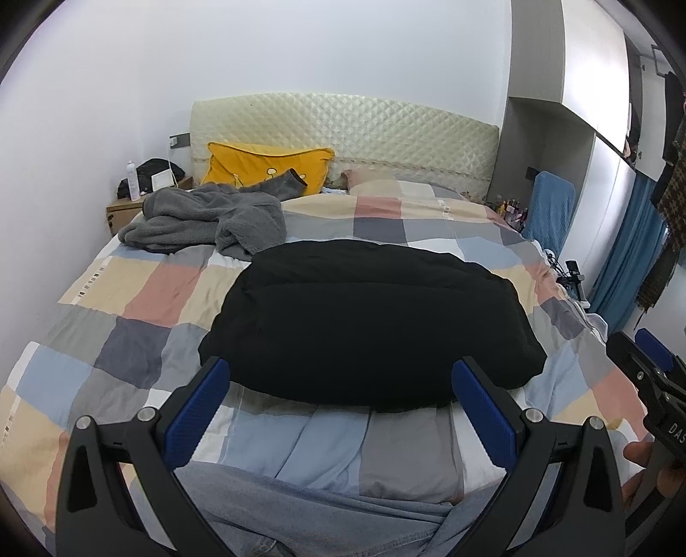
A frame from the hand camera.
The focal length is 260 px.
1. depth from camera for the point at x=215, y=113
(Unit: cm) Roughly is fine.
106 cm.
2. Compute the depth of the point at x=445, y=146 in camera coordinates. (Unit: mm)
The camera is 1204 mm from the point at x=445, y=146.
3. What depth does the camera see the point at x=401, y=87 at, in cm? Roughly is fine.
Depth: 109 cm.
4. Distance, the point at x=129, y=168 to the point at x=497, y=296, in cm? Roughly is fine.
They're about 155 cm apart.
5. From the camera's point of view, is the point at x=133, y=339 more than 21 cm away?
Yes.
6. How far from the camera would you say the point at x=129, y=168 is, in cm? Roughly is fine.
That's 91 cm.
